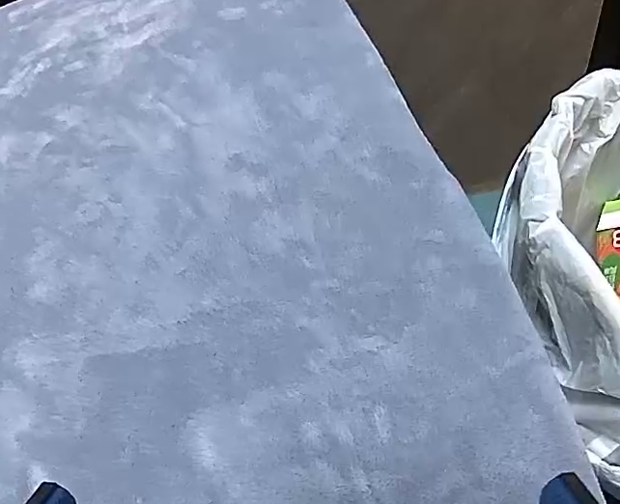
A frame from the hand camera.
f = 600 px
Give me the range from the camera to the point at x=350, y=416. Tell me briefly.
Around 7.7 in.

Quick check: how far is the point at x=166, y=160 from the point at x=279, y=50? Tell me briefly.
About 4.1 in apart.

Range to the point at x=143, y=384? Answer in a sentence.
The camera is 8.2 in from the point at x=143, y=384.

